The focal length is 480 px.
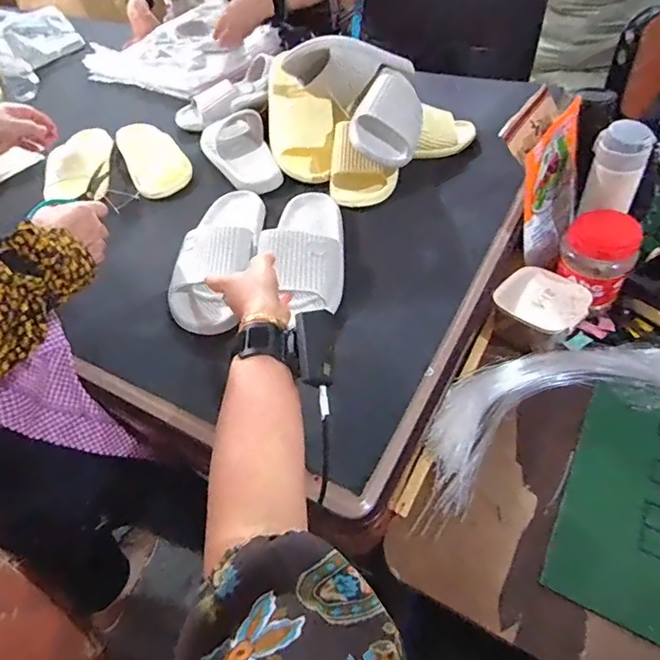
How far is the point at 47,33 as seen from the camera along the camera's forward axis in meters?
1.296

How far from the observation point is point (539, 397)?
636 mm

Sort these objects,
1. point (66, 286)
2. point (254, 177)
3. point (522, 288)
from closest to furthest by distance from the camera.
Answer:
1. point (66, 286)
2. point (522, 288)
3. point (254, 177)

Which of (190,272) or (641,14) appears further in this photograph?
(641,14)

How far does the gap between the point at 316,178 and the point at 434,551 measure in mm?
595

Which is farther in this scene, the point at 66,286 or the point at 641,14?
the point at 641,14

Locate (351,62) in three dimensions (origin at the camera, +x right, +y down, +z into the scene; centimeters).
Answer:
(3.5, -43.8, 79.0)

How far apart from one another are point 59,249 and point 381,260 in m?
0.399

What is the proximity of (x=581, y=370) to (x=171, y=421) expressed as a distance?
0.525m

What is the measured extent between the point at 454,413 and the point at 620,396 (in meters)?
0.216

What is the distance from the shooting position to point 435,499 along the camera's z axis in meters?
0.564

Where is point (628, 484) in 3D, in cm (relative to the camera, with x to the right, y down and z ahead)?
(34.2, 17.7, 55.3)

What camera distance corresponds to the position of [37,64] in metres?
1.299

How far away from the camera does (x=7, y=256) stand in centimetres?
46.6

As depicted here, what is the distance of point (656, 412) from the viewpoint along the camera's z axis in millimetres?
605

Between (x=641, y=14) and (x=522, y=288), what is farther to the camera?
(x=641, y=14)

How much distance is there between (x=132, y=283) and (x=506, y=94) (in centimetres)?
97.2

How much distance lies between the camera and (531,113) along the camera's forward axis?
27.92 inches

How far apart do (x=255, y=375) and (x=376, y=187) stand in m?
0.472

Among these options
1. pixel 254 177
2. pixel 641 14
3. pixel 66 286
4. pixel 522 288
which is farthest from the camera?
pixel 641 14

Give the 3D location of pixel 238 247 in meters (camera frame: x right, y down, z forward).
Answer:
(-0.121, -0.108, 0.635)

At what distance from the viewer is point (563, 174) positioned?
73.8cm

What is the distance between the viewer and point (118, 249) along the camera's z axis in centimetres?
73.0
